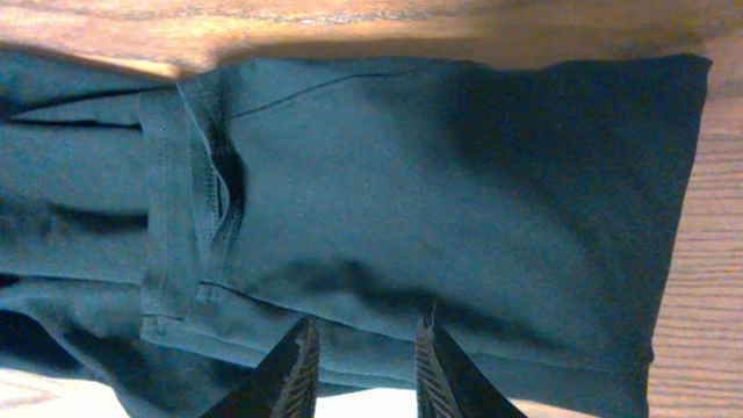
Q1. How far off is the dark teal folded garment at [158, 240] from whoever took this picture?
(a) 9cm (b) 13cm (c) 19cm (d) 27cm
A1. c

